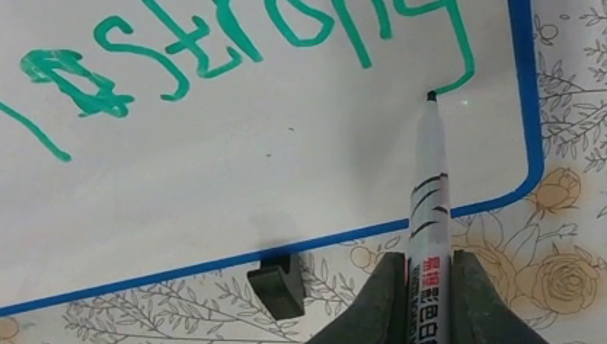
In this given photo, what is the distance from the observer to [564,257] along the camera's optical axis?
0.248m

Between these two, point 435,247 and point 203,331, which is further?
point 203,331

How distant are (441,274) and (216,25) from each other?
8.9cm

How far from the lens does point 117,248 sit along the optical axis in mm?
254

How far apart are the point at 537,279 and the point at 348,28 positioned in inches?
5.70

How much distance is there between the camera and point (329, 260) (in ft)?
0.901

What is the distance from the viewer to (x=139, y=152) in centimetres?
21.1

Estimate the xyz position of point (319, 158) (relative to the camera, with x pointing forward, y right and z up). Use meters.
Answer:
(0.212, 0.006, 0.004)

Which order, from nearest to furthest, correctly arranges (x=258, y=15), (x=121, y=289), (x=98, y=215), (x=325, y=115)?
(x=258, y=15) < (x=325, y=115) < (x=98, y=215) < (x=121, y=289)

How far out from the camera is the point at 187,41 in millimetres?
175

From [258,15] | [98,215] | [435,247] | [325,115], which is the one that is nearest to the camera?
[435,247]

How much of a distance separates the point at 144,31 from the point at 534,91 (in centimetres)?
11.1

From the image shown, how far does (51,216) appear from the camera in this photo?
237 millimetres

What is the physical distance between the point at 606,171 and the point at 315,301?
0.446 ft

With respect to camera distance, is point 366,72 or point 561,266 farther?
point 561,266

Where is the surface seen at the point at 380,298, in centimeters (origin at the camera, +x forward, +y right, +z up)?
(10.8, 1.3, -2.2)

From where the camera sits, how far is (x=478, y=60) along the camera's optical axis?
0.177 metres

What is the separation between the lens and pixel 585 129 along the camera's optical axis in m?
0.242

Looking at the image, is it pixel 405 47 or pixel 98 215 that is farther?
pixel 98 215

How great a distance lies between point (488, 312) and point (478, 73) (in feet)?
0.330

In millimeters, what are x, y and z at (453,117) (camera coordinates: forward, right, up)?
(196, 48, 17)

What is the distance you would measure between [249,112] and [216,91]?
1.2cm

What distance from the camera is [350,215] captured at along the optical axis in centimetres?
23.8
